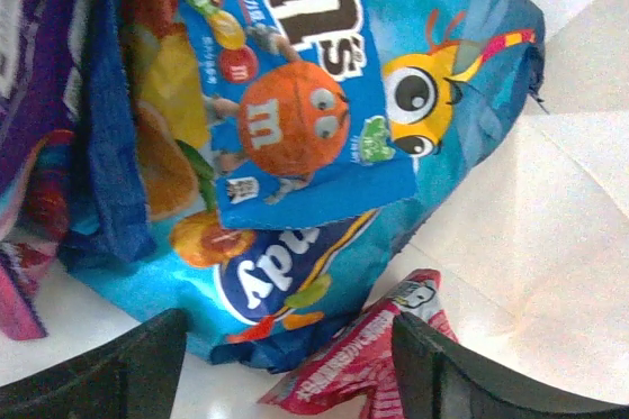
Q: Discarding the one that sits lower in the picture, which of the small red packet at pixel (x=382, y=344) or the blue packet at pixel (x=308, y=169) is kept?
(a) the blue packet
(b) the small red packet
A: a
Q: Plotting raw top-origin pixel (x, y) centers on a standard y-up chart, which point sits nearer the chart's bottom, the blue packet at pixel (x=308, y=169) or the small red packet at pixel (x=382, y=344)?
(a) the blue packet
(b) the small red packet
A: a
